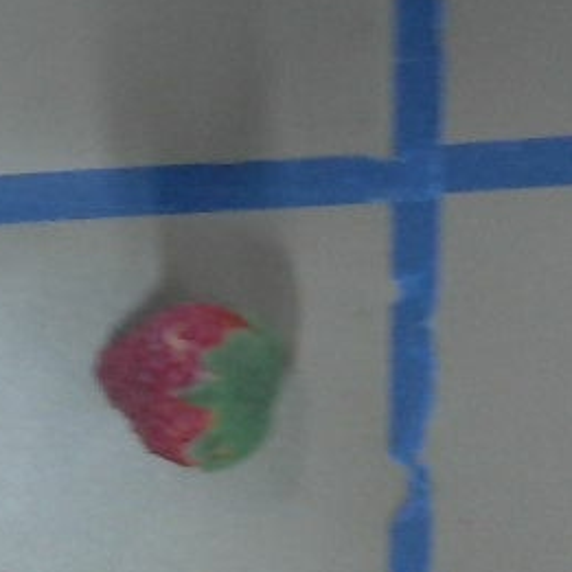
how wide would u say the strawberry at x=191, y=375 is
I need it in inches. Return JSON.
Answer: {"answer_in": 1.2}
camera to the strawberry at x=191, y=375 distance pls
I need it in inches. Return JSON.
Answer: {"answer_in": 7.2}
